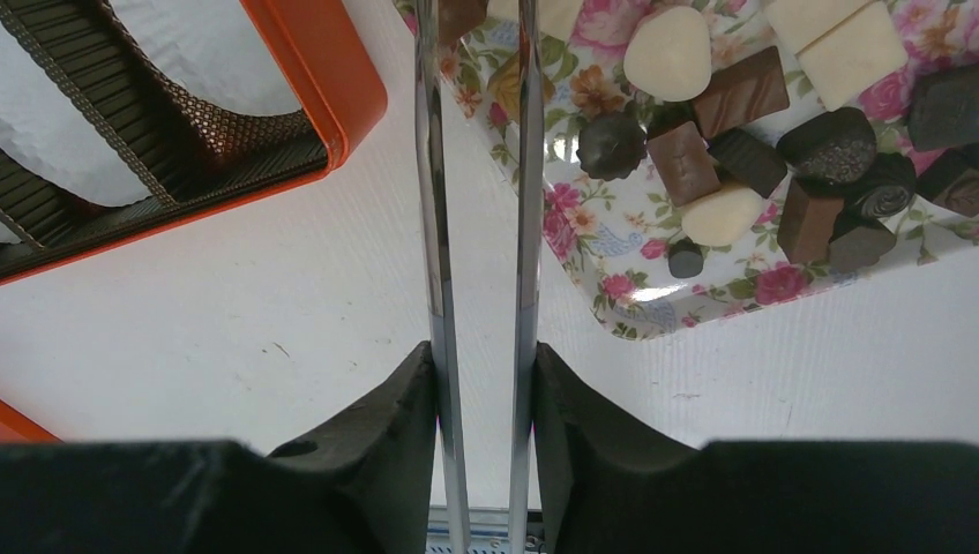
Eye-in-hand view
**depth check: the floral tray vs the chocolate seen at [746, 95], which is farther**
Farther: the floral tray

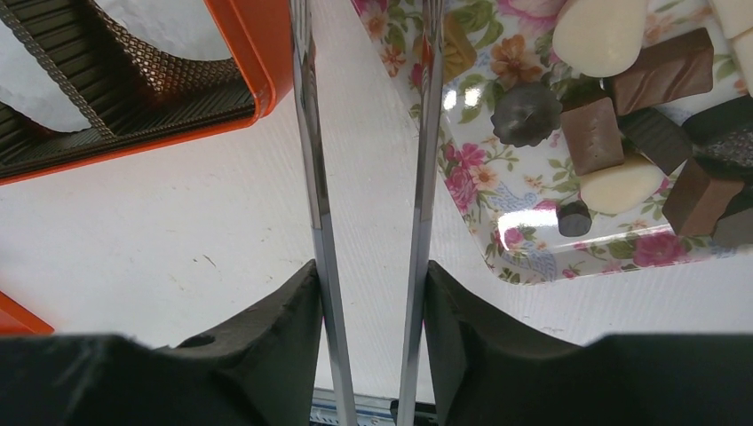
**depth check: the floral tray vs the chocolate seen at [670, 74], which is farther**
Farther: the floral tray

